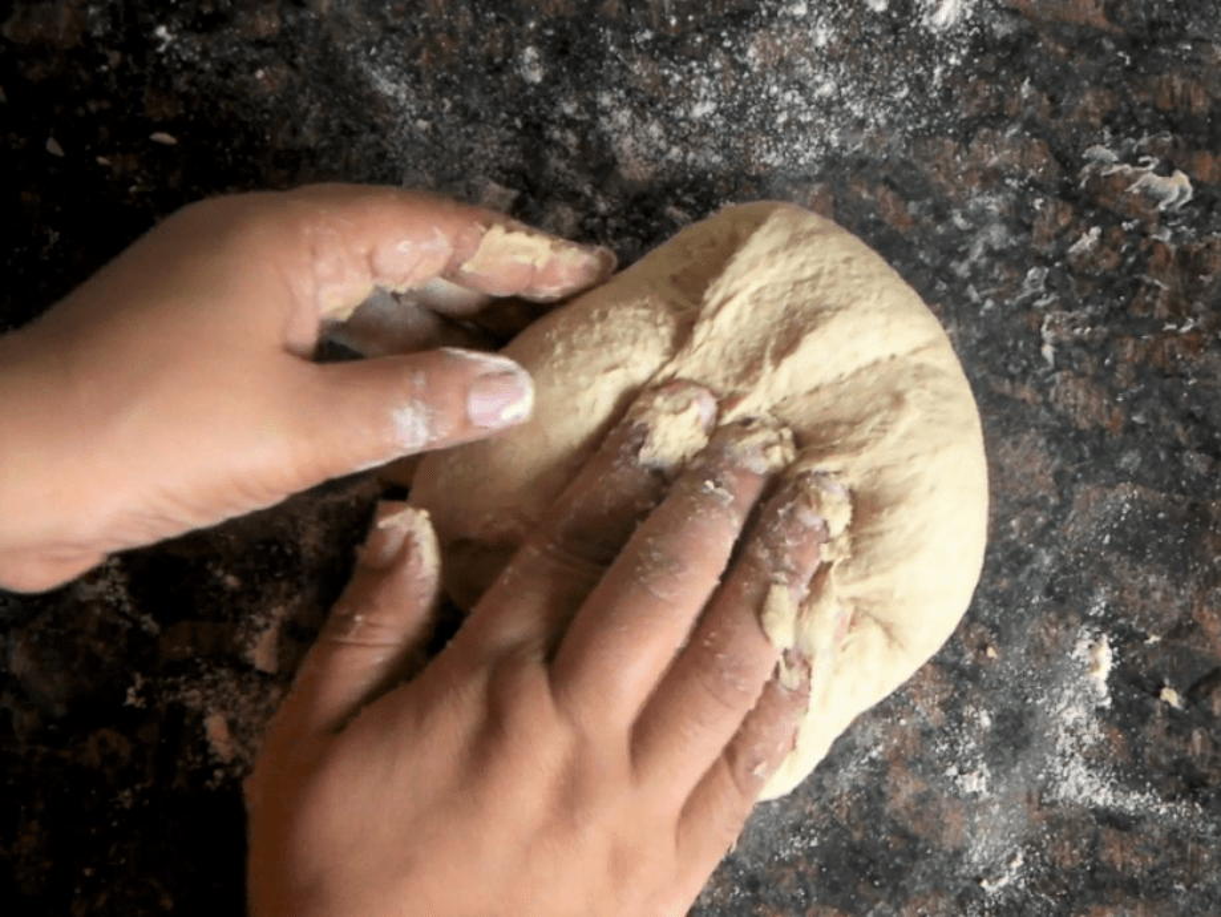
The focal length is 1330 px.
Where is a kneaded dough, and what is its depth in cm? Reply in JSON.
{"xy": [797, 374], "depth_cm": 38.2}
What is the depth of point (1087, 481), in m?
0.451
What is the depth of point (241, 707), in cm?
43.9
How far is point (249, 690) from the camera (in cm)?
43.9
